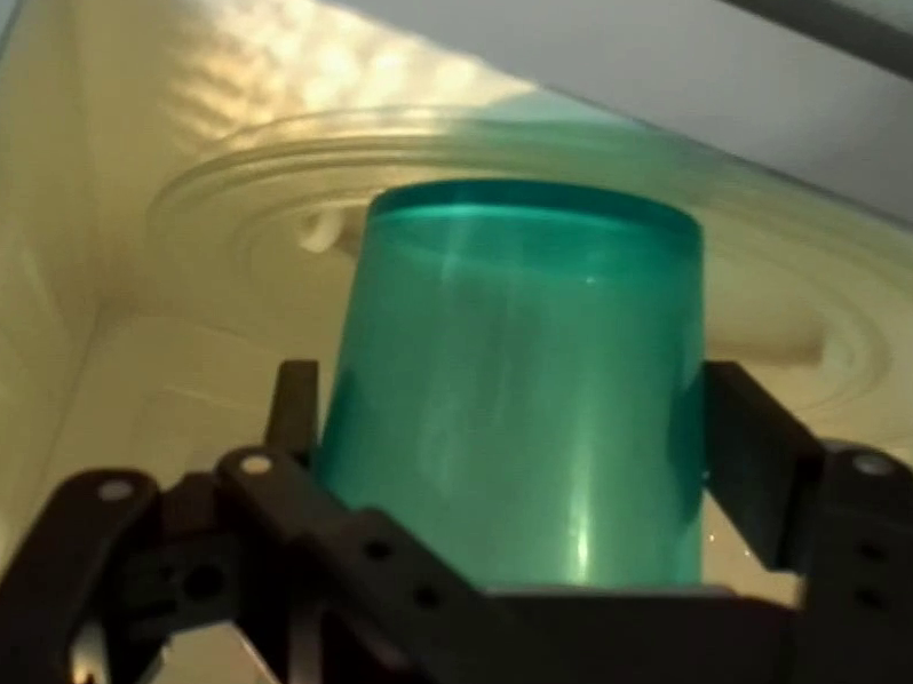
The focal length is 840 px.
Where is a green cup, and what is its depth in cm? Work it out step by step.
Pixel: (524, 376)
Opposite edges: (337, 380), (700, 386)
Span in pixels = sqrt((700 - 337)^2 + (386 - 380)^2) = 363 px
Actual span: about 6.7 cm
Depth = focal length * actual span / span in pixels = 840 * 6.7 / 363 = 15.5 cm
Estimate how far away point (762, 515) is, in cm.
13.2
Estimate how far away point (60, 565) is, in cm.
9.7
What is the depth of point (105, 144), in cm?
20.7
